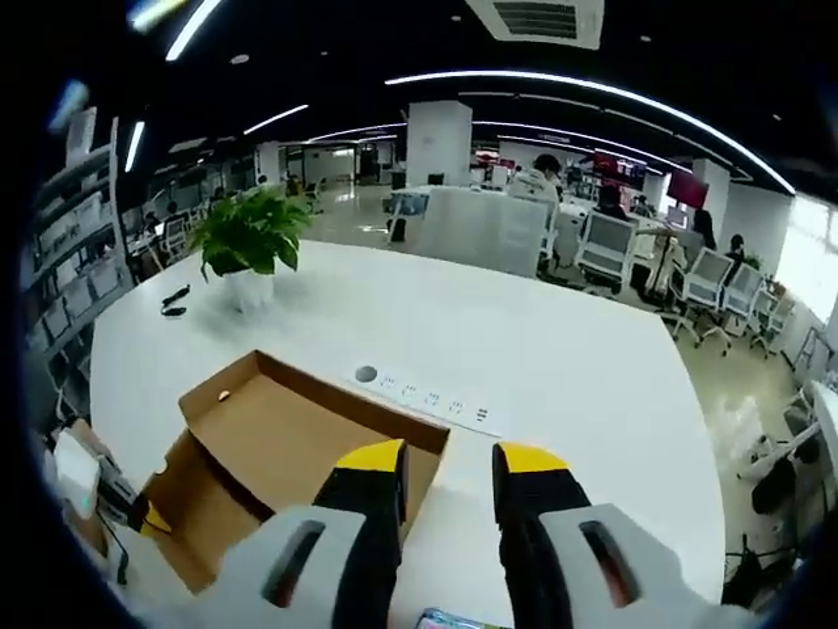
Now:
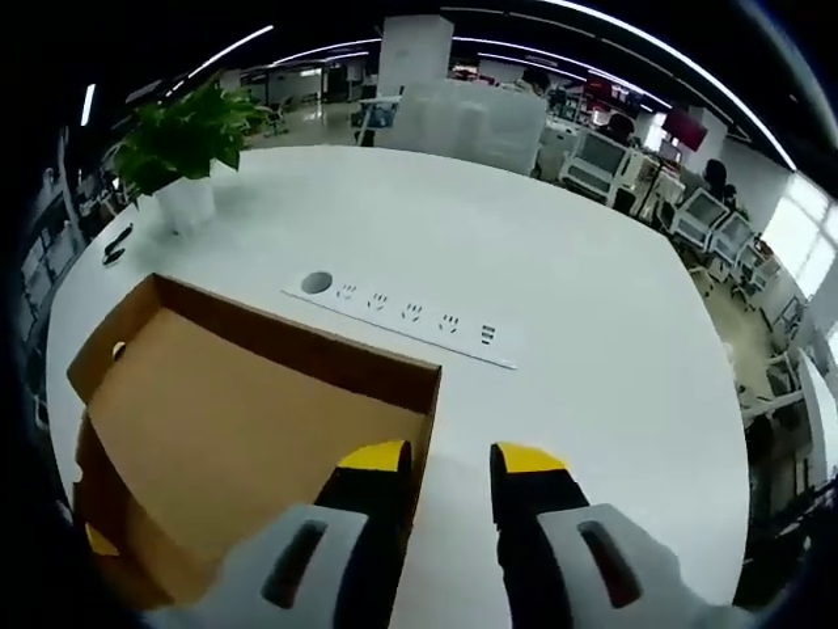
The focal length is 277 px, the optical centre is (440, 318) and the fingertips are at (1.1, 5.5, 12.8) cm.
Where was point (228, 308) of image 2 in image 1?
[310, 380]
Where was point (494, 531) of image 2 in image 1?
[496, 532]
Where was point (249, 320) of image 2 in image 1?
[324, 390]
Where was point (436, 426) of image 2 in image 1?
[441, 466]
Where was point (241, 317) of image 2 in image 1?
[318, 387]
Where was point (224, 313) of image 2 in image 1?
[306, 383]
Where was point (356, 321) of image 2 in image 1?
[394, 403]
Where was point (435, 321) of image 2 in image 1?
[447, 405]
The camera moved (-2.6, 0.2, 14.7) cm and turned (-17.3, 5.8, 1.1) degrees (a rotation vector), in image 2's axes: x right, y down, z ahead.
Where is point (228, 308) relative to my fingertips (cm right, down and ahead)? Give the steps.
In image 1: (310, 380)
Lens distortion: too large to triangulate
Depth: about 15.9 cm
Right of the camera: about -15.6 cm
Down from the camera: about -0.8 cm
From the fingertips = (right, down, depth) - fingertips = (-15.6, -0.8, 15.9) - (1.1, 5.5, 12.8) = (-16.7, -6.3, 3.1) cm
Between the fingers? no
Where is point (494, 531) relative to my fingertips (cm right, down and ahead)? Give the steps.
In image 1: (496, 532)
Lens distortion: too large to triangulate
Depth: about 16.5 cm
Right of the camera: about 4.2 cm
Down from the camera: about 16.6 cm
From the fingertips = (right, down, depth) - fingertips = (4.2, 16.6, 16.5) - (1.1, 5.5, 12.8) = (3.1, 11.1, 3.7) cm
Between the fingers? no
